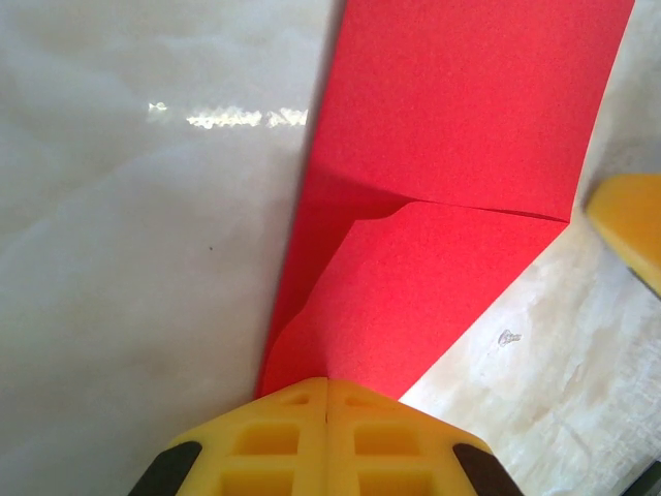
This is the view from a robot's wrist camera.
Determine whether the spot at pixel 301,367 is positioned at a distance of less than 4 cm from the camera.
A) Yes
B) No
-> B
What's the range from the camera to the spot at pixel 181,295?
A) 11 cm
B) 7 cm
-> B
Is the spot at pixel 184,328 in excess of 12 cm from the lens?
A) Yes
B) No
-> B
